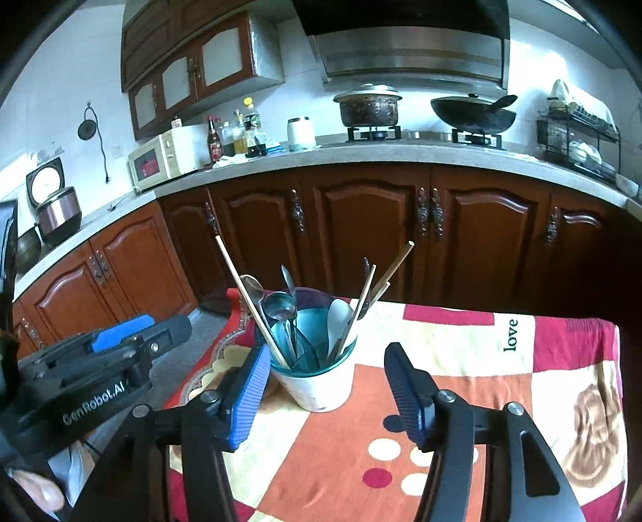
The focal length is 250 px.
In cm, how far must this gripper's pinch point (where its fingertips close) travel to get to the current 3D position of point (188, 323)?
9.3

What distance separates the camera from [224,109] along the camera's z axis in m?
1.145

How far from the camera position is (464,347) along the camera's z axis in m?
0.339

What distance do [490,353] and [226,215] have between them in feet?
3.145

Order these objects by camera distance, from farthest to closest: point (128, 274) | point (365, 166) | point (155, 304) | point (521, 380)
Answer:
point (155, 304) → point (128, 274) → point (365, 166) → point (521, 380)

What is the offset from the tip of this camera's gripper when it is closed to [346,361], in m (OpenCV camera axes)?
(0.025, 0.047, 0.134)

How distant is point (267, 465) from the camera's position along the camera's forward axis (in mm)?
255

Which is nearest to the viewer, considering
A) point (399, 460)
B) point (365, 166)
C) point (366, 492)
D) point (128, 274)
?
point (366, 492)

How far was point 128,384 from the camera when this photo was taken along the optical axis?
0.072m

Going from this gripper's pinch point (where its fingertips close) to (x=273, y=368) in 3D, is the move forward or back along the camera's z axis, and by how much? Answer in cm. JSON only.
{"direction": "forward", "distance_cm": 13.0}

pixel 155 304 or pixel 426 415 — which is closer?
pixel 426 415

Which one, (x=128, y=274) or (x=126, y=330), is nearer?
(x=126, y=330)

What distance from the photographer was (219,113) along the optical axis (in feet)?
3.837

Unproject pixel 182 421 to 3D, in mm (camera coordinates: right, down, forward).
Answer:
(-49, 47, 66)

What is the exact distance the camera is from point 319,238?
0.834 meters

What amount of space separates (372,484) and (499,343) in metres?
0.285

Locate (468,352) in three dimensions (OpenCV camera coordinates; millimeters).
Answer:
(230, 106, 334)

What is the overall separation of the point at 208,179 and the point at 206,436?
971mm

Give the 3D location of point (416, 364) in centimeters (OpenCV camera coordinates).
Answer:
(14.6, 12.4, 35.6)

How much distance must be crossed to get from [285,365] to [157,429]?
239 millimetres

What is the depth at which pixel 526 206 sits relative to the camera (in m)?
0.517

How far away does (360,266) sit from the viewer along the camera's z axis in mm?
845

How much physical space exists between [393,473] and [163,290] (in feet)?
4.229

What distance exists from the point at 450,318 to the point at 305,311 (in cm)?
23.4

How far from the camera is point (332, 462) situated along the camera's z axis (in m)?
0.254

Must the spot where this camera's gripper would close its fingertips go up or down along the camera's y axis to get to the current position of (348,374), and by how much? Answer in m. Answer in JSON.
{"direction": "down", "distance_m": 0.071}
